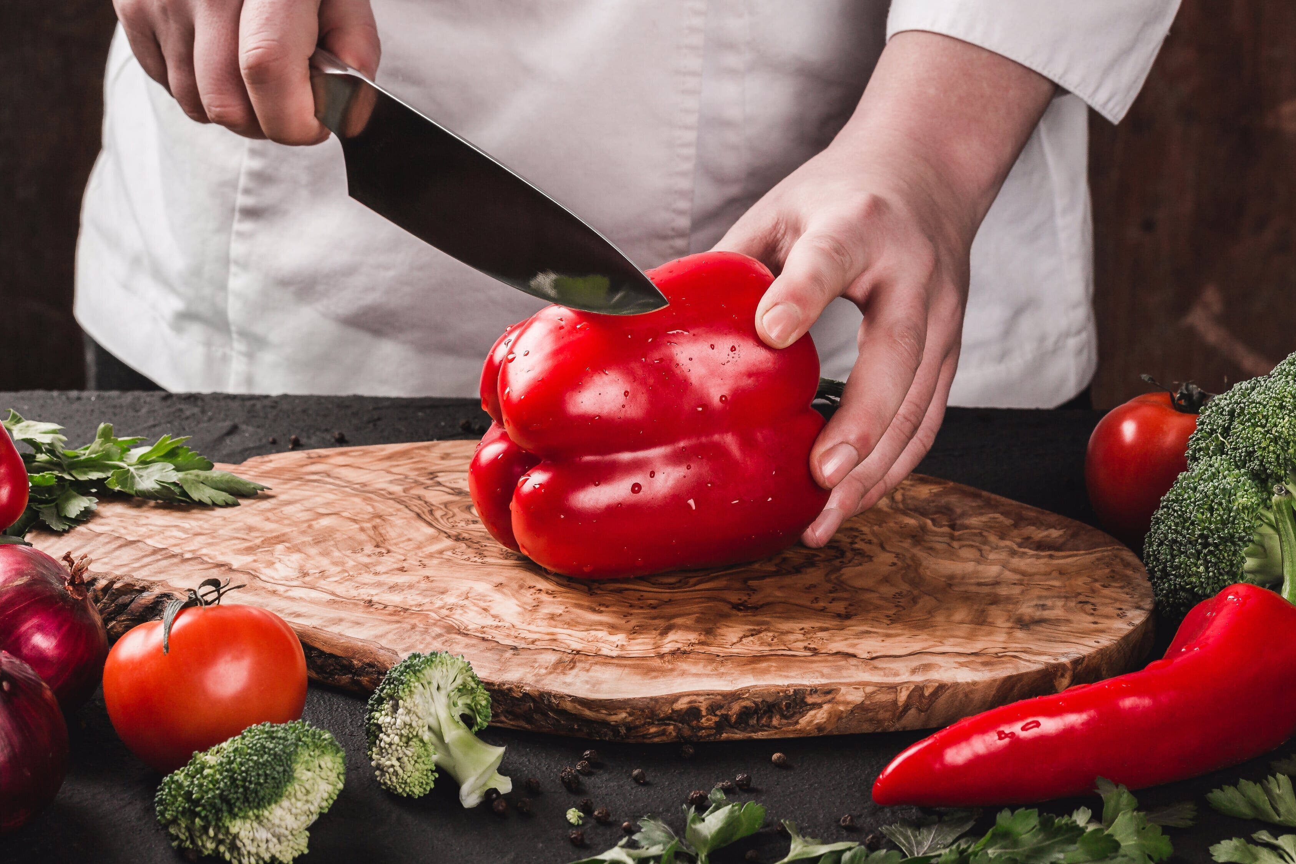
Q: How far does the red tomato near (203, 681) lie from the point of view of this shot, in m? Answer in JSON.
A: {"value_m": 0.559}
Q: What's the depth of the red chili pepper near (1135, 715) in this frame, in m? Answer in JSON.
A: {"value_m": 0.565}
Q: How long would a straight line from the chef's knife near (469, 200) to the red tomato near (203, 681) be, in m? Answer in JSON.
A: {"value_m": 0.238}
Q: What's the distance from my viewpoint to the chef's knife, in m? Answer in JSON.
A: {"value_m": 0.700}
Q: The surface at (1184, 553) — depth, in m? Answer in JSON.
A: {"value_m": 0.667}
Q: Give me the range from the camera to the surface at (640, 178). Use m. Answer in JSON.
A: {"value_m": 0.903}
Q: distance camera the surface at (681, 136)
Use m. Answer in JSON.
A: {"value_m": 0.893}
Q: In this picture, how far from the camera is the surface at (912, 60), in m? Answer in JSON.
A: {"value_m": 0.798}
